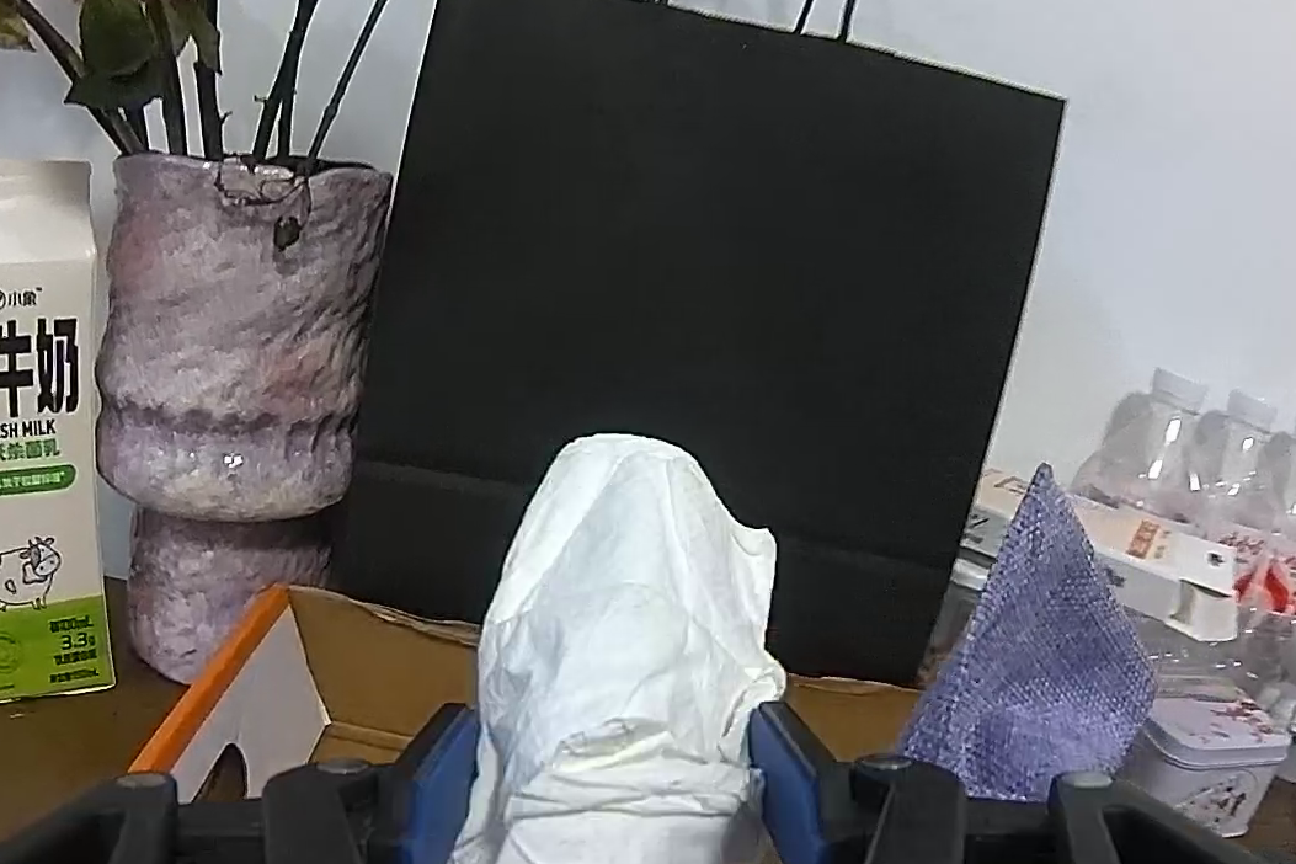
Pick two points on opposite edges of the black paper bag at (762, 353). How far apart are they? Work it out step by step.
Real size ≈ 24.8 cm
Edges: (379, 277), (999, 400)
Apparent size = √((999 - 379)² + (400 - 277)²) = 632 px
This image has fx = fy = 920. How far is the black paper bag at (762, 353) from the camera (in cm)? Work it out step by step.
Depth = focal length · real size / apparent size = 920 · 24.8 / 632 = 36.1 cm
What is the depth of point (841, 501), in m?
0.363
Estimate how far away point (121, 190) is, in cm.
32.3
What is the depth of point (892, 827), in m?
0.089
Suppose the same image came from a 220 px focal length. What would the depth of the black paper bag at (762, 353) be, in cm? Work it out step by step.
Depth = focal length · real size / apparent size = 220 · 24.8 / 632 = 8.6 cm
